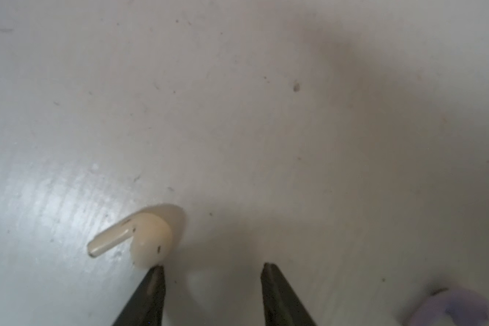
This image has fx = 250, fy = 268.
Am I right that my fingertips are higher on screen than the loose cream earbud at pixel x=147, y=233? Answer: No.
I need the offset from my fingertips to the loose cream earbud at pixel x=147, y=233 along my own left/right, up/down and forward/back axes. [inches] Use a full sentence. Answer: Your fingertips get to the loose cream earbud at pixel x=147, y=233 if you move the hand 1.0 inches left, 0.6 inches up and 0.3 inches forward.
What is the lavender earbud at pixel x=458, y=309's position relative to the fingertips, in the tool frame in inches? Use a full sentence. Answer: Using the gripper's own axes, the move from the fingertips to the lavender earbud at pixel x=458, y=309 is 4.1 inches right, 0.7 inches down and 0.0 inches back.
